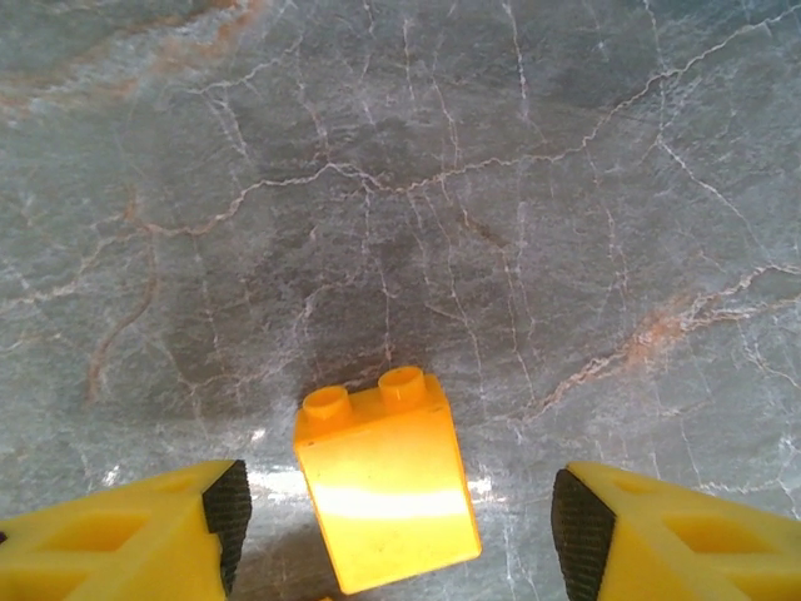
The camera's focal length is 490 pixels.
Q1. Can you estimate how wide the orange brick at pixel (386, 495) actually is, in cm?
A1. Approximately 3.1 centimetres.

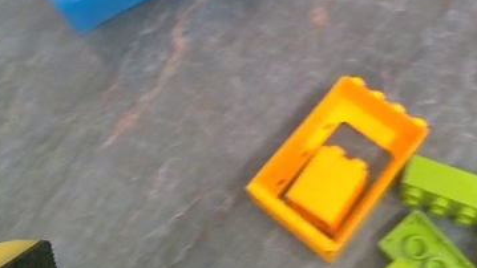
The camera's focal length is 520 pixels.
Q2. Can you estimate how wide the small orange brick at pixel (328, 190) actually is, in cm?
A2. Approximately 3.7 centimetres.

